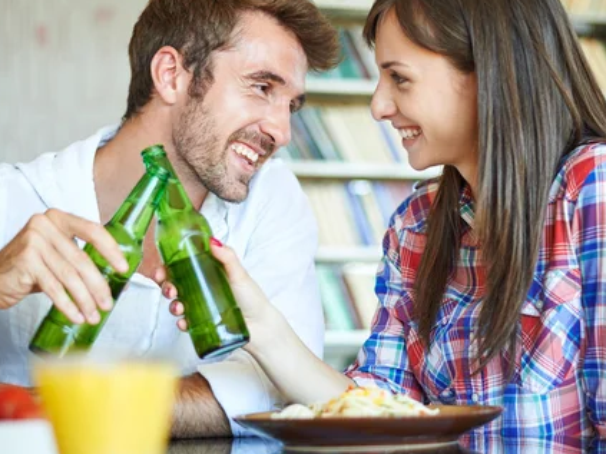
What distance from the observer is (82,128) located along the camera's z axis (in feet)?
13.6

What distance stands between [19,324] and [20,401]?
1.01 meters

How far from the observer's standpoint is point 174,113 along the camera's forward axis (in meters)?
2.08

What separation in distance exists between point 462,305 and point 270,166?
59 cm

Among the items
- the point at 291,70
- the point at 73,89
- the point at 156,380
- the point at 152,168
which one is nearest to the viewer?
the point at 156,380

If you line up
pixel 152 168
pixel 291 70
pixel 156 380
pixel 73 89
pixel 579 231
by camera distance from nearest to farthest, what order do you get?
1. pixel 156 380
2. pixel 152 168
3. pixel 579 231
4. pixel 291 70
5. pixel 73 89

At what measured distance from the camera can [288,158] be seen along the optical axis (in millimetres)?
3804

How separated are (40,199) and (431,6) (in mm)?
711

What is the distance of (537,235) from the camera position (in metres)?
1.51

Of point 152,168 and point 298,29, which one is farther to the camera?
point 298,29

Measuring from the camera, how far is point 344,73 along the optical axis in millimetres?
3860

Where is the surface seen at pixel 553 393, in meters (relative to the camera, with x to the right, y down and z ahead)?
(0.34, 0.22, 1.49)

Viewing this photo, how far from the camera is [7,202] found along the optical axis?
1.81 m

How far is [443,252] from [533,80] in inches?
11.7

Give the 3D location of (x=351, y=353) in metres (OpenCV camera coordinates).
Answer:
(0.17, 0.44, 3.93)

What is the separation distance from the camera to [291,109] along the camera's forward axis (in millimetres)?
2096

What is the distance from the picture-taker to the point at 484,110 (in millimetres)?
1550

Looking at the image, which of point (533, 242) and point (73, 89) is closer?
point (533, 242)

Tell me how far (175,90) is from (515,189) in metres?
0.79

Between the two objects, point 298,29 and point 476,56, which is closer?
point 476,56

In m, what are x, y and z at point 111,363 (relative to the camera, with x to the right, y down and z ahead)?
(-0.12, 0.09, 0.70)

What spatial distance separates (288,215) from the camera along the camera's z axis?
200 centimetres

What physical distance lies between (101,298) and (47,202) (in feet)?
2.72
